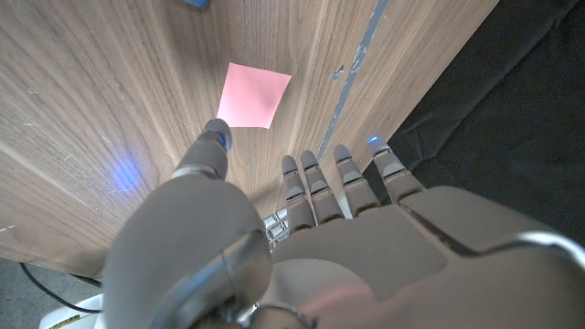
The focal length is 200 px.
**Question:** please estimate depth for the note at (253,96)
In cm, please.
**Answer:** 23.7

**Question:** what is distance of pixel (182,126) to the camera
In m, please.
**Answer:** 0.223

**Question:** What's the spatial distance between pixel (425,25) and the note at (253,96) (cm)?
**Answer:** 25.6

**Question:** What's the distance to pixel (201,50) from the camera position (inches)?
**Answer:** 6.9

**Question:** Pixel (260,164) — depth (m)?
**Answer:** 0.354

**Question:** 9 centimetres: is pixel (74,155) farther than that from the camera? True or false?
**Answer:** true

